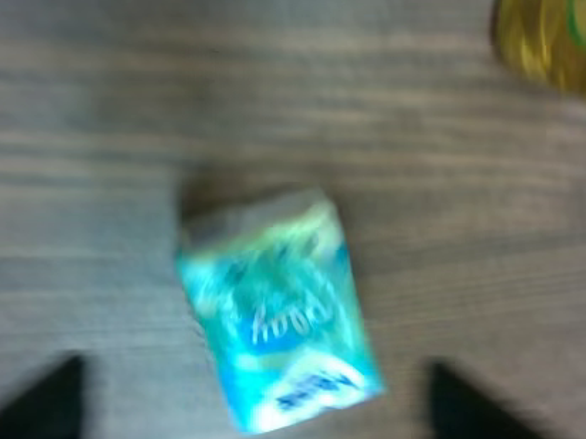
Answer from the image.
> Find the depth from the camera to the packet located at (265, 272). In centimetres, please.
The camera is 13.9 cm from the packet located at (265, 272).
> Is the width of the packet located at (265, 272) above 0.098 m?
no
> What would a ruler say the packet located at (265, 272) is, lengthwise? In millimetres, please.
My estimate is 75 mm.
